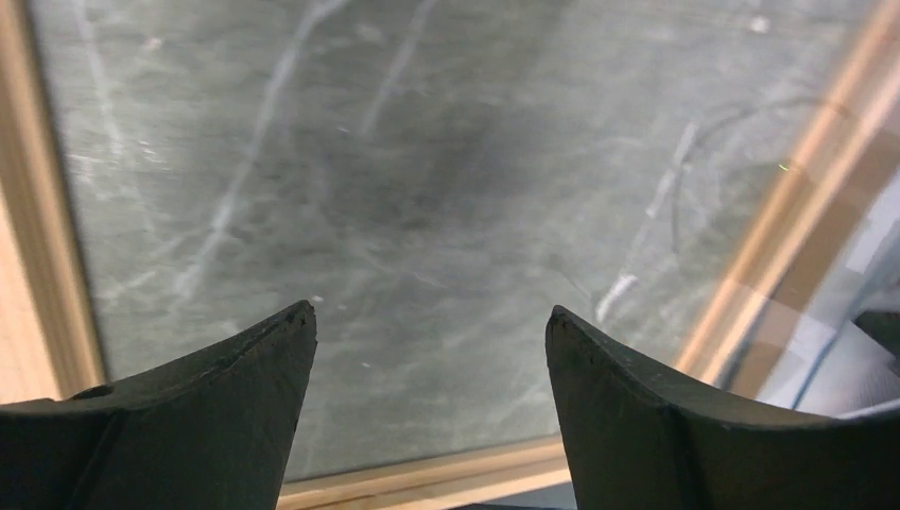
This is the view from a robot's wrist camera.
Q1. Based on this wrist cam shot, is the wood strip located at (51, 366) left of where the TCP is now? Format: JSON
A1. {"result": true}

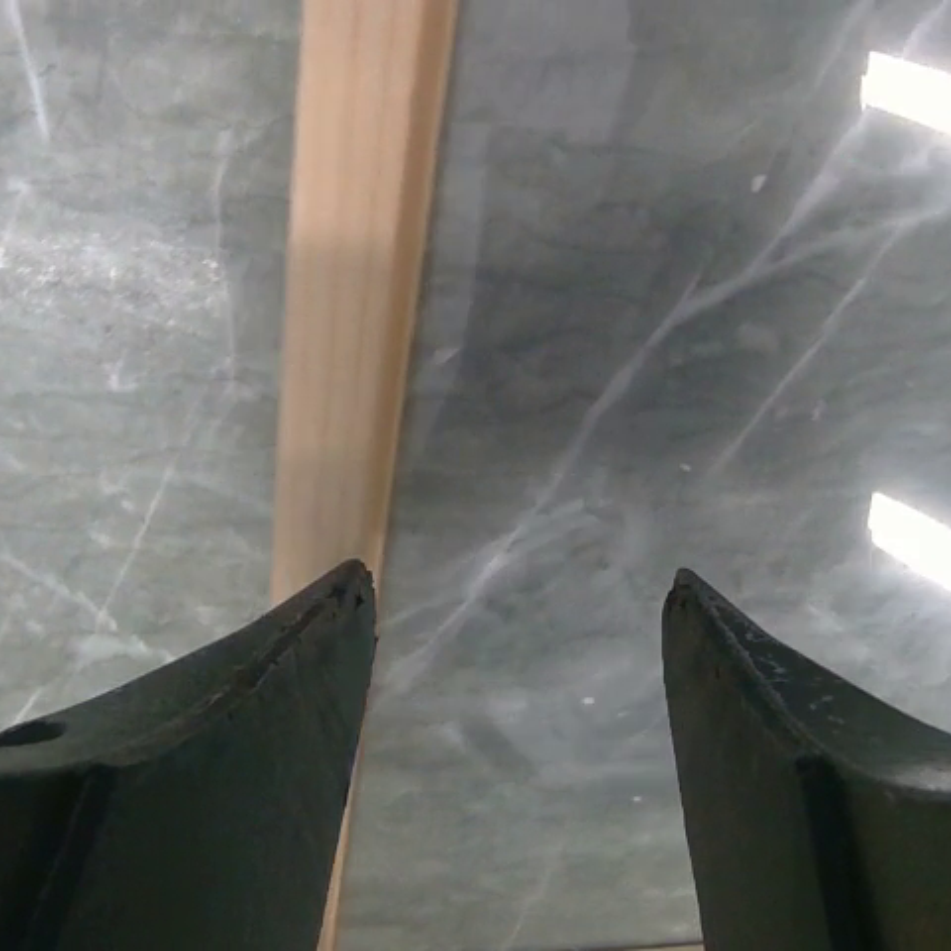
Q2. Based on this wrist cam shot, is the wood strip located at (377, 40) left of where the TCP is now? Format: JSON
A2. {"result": true}

